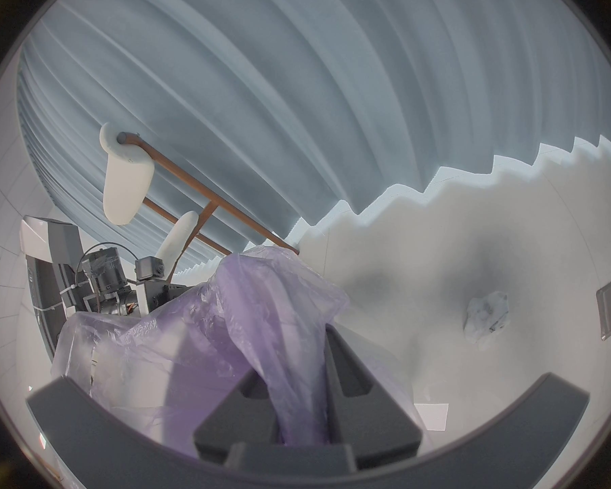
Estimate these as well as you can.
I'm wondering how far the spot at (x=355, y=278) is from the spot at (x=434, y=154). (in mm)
~455 mm
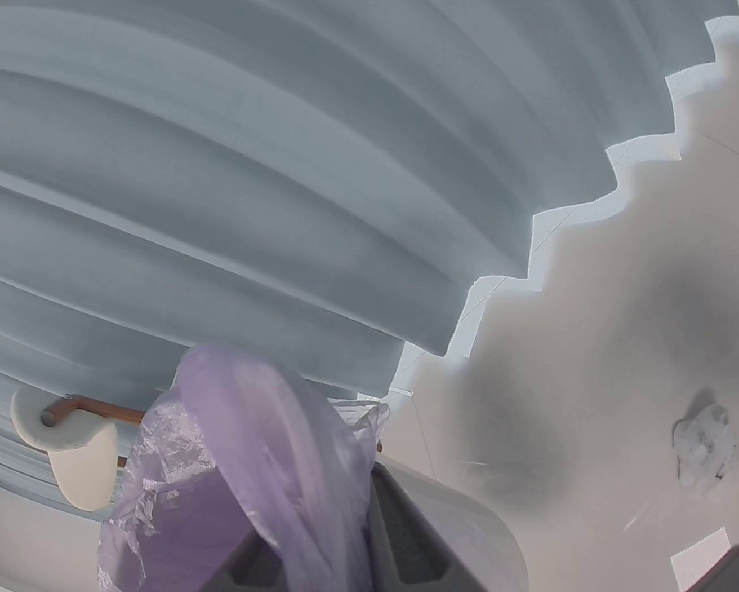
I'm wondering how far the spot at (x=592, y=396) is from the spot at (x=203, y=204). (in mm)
~618 mm
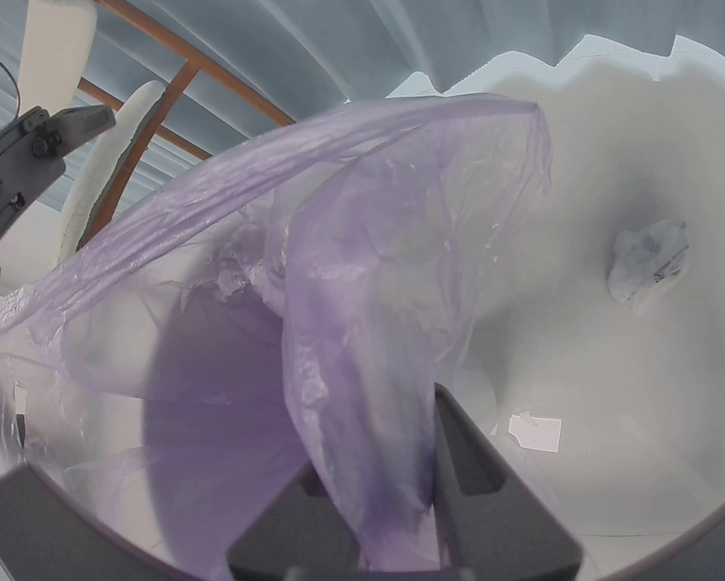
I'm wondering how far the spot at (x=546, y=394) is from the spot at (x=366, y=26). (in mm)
~707 mm
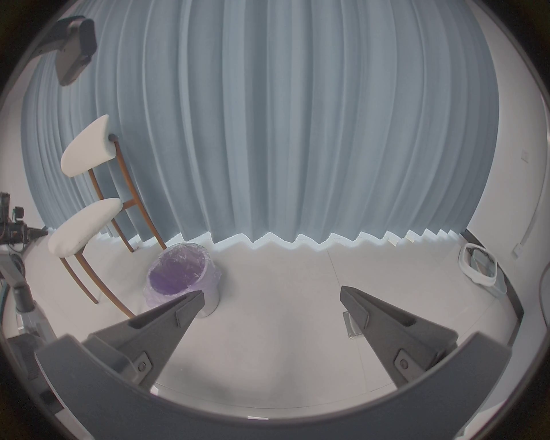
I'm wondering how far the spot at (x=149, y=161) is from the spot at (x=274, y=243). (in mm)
~843 mm
